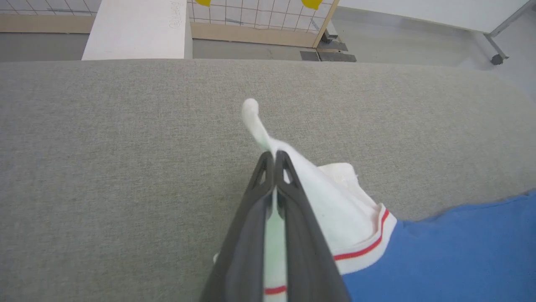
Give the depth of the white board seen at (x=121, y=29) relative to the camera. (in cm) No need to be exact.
49
